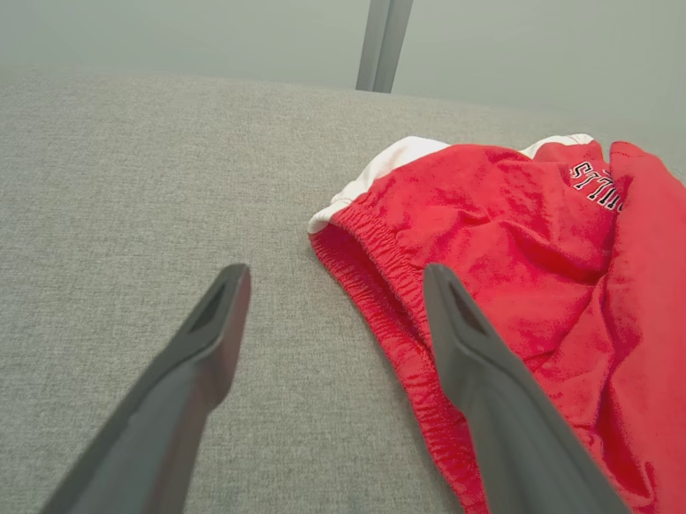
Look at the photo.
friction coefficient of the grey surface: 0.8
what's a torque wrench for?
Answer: It tightens a bolt or nut to a set torque.
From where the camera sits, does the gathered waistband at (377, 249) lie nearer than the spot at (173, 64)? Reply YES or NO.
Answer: YES
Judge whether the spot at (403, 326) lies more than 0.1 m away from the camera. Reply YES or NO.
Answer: YES
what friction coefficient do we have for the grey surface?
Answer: 0.8
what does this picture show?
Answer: A wrist-camera view of a gripper over a grey surface with a rumpled piece of red and white clothing on it.
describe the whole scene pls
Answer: A red garment with white parts and some dark lettering lies crumpled on a grey textured surface, over on the right. Two dark gripper fingers reach in from the bottom, and there's a pale grey backdrop with a darker vertical strip behind.
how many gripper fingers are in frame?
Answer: There are two gripper fingers in frame.
